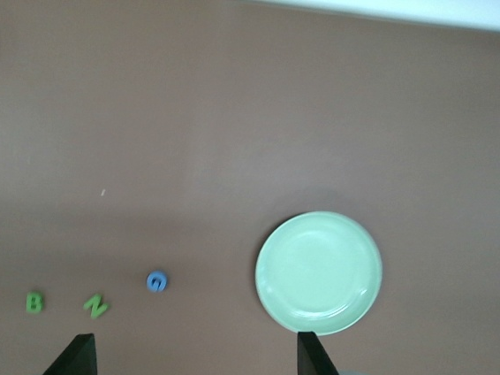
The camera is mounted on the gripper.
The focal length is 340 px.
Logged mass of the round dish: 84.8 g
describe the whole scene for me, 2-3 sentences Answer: A round, pale green plate sits on a plain brownish surface, with three small letter-shaped pieces to its left, two green and one blue. Two dark gripper fingers poke in at the bottom edge, and a bright white strip runs along the top right. A sliver of something teal just shows at the bottom edge.
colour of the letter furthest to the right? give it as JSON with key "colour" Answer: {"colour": "blue"}
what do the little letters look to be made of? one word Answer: Plastic
Tell me whether the pale green plate at column 318, row 271 is left or right of the end effector. Answer: right
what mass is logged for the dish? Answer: The dish's logged mass is 84.8 g.
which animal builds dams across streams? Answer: The beaver
